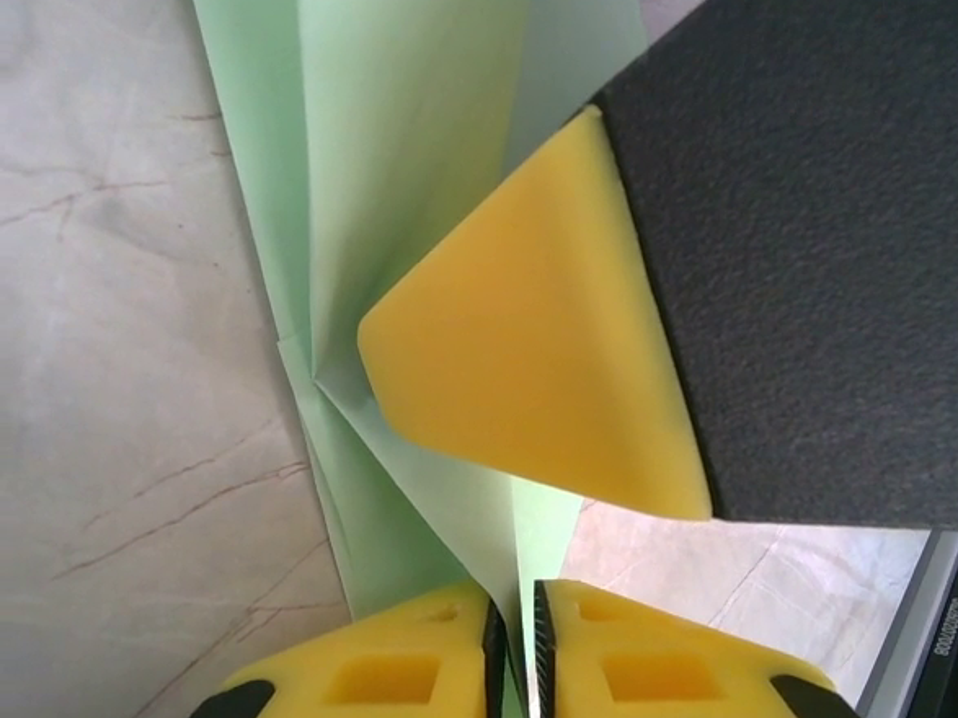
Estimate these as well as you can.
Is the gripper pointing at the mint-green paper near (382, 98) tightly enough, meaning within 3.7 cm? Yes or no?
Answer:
no
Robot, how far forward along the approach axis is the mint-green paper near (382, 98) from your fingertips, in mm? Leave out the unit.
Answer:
30
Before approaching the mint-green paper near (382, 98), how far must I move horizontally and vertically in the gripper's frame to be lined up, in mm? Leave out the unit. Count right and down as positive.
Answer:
[-19, -67]
